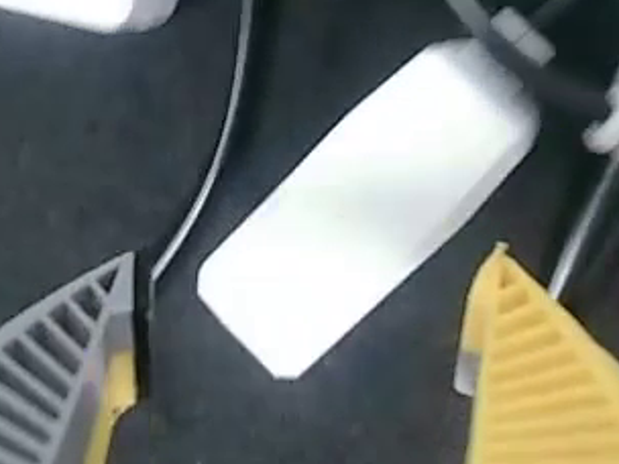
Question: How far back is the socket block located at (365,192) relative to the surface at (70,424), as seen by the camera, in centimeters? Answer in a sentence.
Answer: Subtracting the depth of the surface at (70,424) from that of the socket block located at (365,192) gives 3.0 cm.

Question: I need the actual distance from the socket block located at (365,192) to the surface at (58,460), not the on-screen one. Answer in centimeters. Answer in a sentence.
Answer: The surface at (58,460) lies at a distance from the socket block located at (365,192) of about 5.5 cm.

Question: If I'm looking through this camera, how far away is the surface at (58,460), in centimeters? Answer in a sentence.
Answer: From the viewpoint of this photo, the surface at (58,460) is 9.3 cm away.

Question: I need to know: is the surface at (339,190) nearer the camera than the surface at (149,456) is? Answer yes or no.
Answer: Yes

